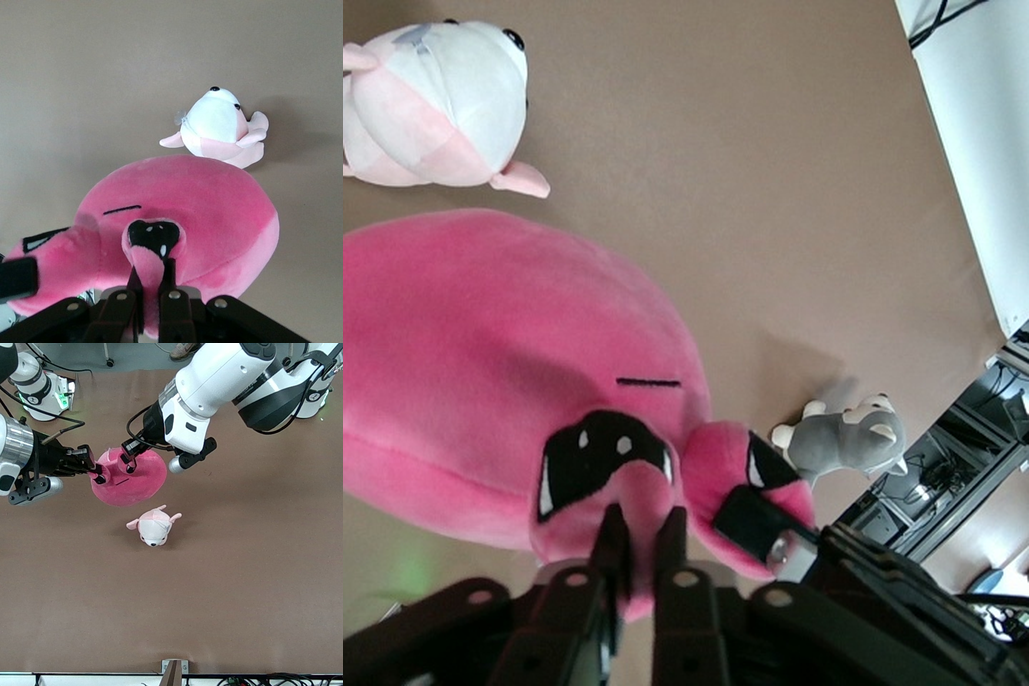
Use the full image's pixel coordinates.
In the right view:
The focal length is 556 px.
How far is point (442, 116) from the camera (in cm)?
32.9
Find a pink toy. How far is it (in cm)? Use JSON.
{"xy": [459, 358], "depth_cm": 20.5}
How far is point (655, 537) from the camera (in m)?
0.144
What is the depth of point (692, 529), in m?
0.268
